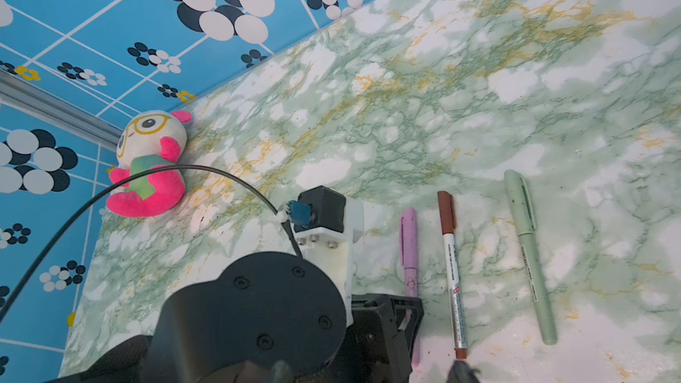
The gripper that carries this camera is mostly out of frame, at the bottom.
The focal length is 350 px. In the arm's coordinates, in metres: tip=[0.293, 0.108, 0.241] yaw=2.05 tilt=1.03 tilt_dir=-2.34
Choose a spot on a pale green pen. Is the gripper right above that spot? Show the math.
Pale green pen: at (521, 206)
Going straight down, the gripper lands at: (504, 375)
Gap right in the image: about 0.039 m
Gap up in the image: about 0.121 m
Image right, in the arm's axes = (cos(yaw), sin(yaw)) = (cos(2.05), sin(2.05)) = (-0.461, 0.887)
Image up, in the arm's axes = (-sin(yaw), cos(yaw)) = (-0.887, -0.461)
Move = gap right * image right + gap up * image up = 0.039 * (-0.461, 0.887) + 0.121 * (-0.887, -0.461) = (-0.125, -0.021) m
Target = tip + move = (0.293, 0.108) + (-0.125, -0.021) = (0.168, 0.087) m
Distance to move = sqrt((-0.125)^2 + (-0.021)^2) = 0.127 m
Lined up (within 0.02 m)? 0.127 >= 0.02, so no
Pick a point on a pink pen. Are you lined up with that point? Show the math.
Pink pen: at (410, 245)
Going straight down, the gripper lands at: (504, 375)
Gap right in the image: about -0.066 m
Gap up in the image: about 0.107 m
Image right, in the arm's axes = (cos(yaw), sin(yaw)) = (cos(2.05), sin(2.05)) = (-0.461, 0.887)
Image up, in the arm's axes = (-sin(yaw), cos(yaw)) = (-0.887, -0.461)
Move = gap right * image right + gap up * image up = -0.066 * (-0.461, 0.887) + 0.107 * (-0.887, -0.461) = (-0.064, -0.108) m
Target = tip + move = (0.293, 0.108) + (-0.064, -0.108) = (0.229, 0.000) m
Distance to move = sqrt((-0.064)^2 + (-0.108)^2) = 0.126 m
Lined up (within 0.02 m)? 0.126 >= 0.02, so no
